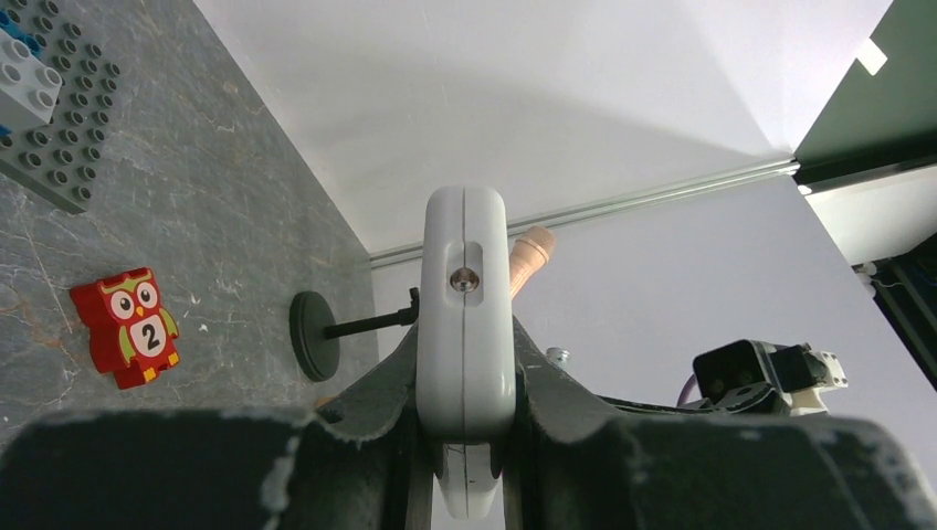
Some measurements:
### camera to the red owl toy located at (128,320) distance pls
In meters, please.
approximately 0.293 m

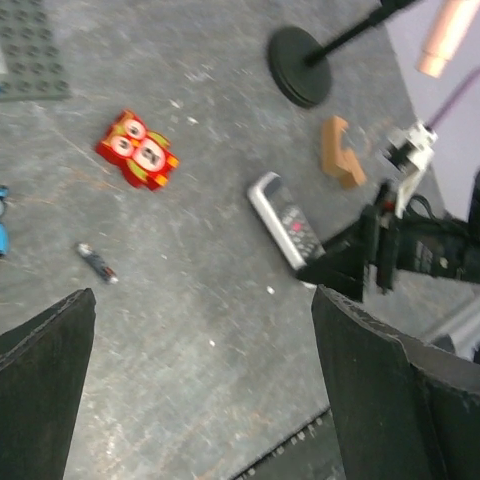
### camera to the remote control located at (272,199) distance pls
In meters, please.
approximately 0.486 m

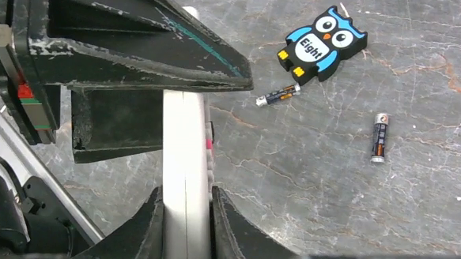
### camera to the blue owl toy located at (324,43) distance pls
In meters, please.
approximately 0.308 m

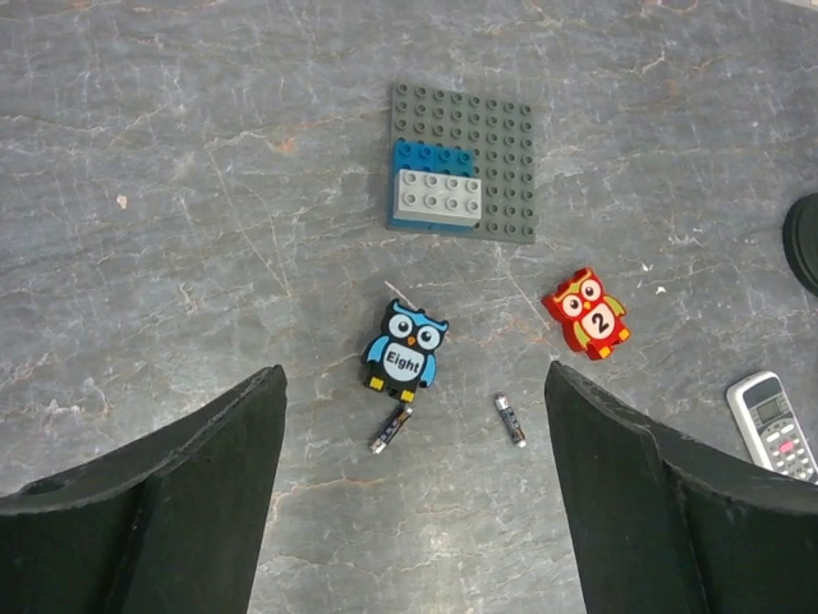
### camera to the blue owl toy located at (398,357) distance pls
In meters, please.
approximately 0.410 m

